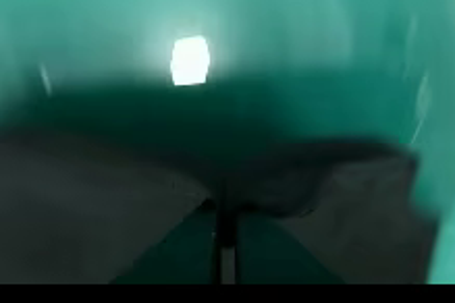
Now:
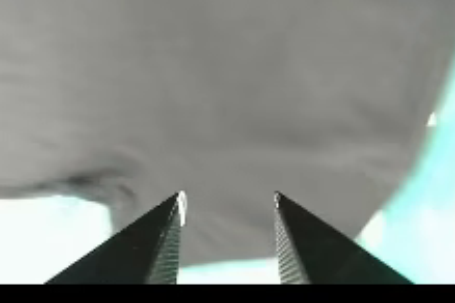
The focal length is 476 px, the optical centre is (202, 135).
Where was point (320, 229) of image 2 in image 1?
on the gripper
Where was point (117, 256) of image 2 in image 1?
on the gripper
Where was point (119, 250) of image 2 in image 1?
on the gripper
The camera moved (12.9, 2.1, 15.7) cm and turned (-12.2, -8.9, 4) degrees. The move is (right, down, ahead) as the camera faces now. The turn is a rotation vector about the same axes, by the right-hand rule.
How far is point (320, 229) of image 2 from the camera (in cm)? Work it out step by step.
Same point in image 1: it moves with the camera, so can't triangulate
Estimated depth: about 13.5 cm
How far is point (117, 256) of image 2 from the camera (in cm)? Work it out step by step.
Same point in image 1: it moves with the camera, so can't triangulate
Estimated depth: about 11.6 cm
